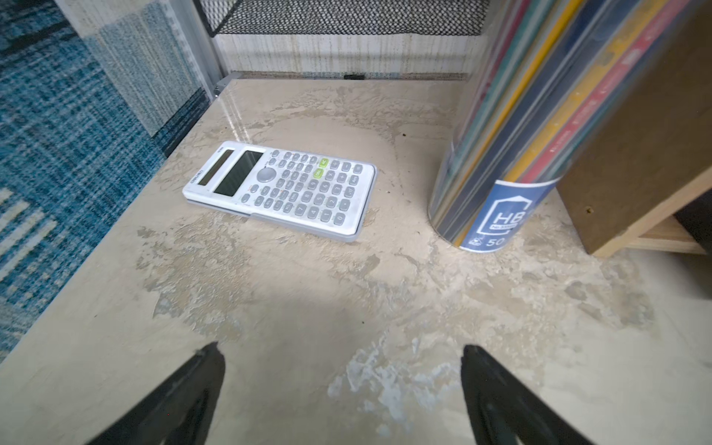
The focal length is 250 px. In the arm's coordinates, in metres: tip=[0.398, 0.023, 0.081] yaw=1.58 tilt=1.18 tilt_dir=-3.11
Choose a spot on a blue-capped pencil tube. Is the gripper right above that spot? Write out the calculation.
Blue-capped pencil tube: pixel (497, 154)
Spot straight below the gripper: (351, 387)
Error right in the image ≈ 0.082 m
Error up in the image ≈ 0.086 m
Image right, in the arm's axes = (cos(yaw), sin(yaw)) = (cos(1.58), sin(1.58)) = (-0.009, 1.000)
Image up, in the arm's axes = (-sin(yaw), cos(yaw)) = (-1.000, -0.009)
Move = error right × image right + error up × image up = 0.082 × (-0.009, 1.000) + 0.086 × (-1.000, -0.009) = (-0.087, 0.081) m
Target = tip + move = (0.398, 0.023) + (-0.087, 0.081) = (0.311, 0.104) m
Length of the move = √((-0.087)² + 0.081²) = 0.119 m
Lined up (within 0.02 m)? 0.119 ≥ 0.02, so no
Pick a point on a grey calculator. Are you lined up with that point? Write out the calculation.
Grey calculator: pixel (281, 189)
Spot straight below the gripper: (351, 387)
Error right in the image ≈ -0.062 m
Error up in the image ≈ 0.141 m
Image right, in the arm's axes = (cos(yaw), sin(yaw)) = (cos(1.58), sin(1.58)) = (-0.009, 1.000)
Image up, in the arm's axes = (-sin(yaw), cos(yaw)) = (-1.000, -0.009)
Move = error right × image right + error up × image up = -0.062 × (-0.009, 1.000) + 0.141 × (-1.000, -0.009) = (-0.140, -0.063) m
Target = tip + move = (0.398, 0.023) + (-0.140, -0.063) = (0.258, -0.040) m
Length of the move = √((-0.140)² + (-0.063)²) = 0.154 m
Lined up (within 0.02 m)? 0.154 ≥ 0.02, so no
